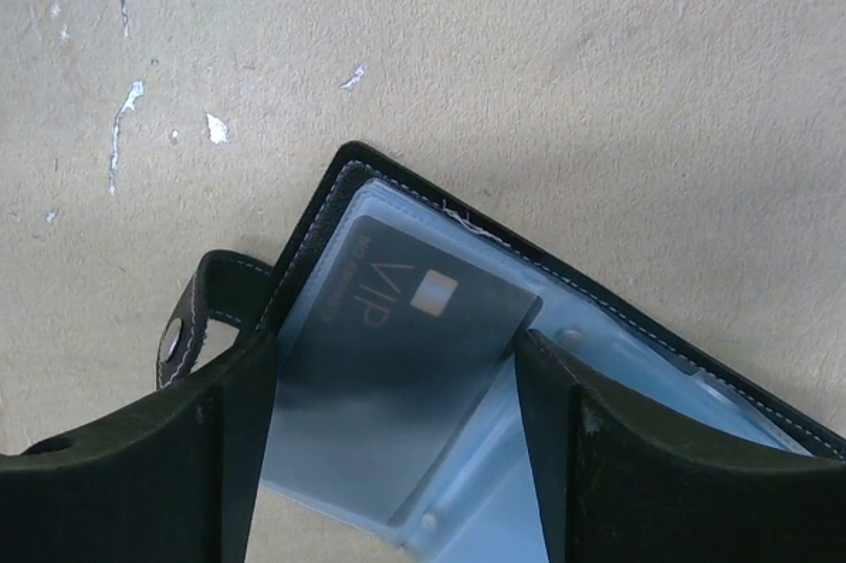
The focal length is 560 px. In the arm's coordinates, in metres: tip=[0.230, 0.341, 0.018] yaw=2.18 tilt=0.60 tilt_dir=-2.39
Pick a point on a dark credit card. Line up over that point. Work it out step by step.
Dark credit card: at (402, 343)
Going straight down, the gripper lands at: (396, 343)
Error right in the picture ≈ 0.002 m
Error up in the picture ≈ 0.001 m
Picture right, in the arm's axes = (cos(yaw), sin(yaw)) = (cos(2.18), sin(2.18)) = (-0.572, 0.820)
Picture up, in the arm's axes = (-sin(yaw), cos(yaw)) = (-0.820, -0.572)
Move = error right × picture right + error up × picture up = 0.002 × (-0.572, 0.820) + 0.001 × (-0.820, -0.572) = (-0.002, 0.001) m
Target = tip + move = (0.230, 0.341) + (-0.002, 0.001) = (0.228, 0.342) m
Length of the move = √((-0.002)² + 0.001²) = 0.002 m
Lined up before moving (within 0.02 m)? 0.002 < 0.02, so yes
